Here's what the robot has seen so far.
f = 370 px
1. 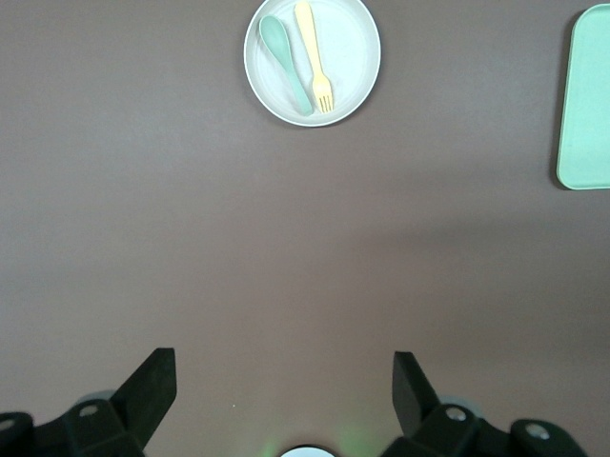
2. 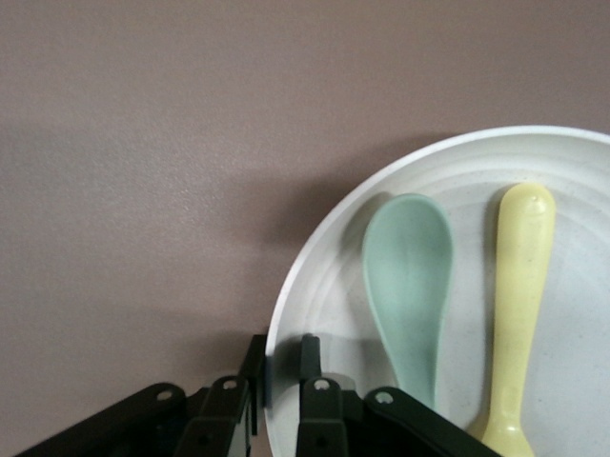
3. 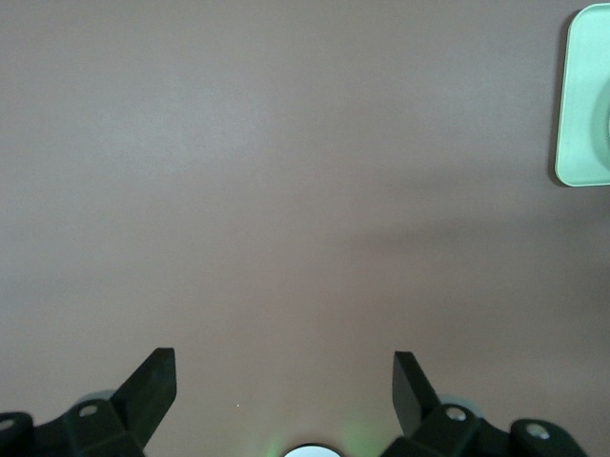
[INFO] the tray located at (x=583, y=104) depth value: 57.4 cm
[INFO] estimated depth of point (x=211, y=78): 57.0 cm
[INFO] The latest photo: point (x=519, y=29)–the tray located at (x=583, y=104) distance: 15.5 cm
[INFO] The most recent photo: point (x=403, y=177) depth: 59.8 cm
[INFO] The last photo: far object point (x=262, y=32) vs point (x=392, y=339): Point (x=392, y=339)
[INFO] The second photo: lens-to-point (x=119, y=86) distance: 15.2 cm
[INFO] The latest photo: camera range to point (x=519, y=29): 55.5 cm
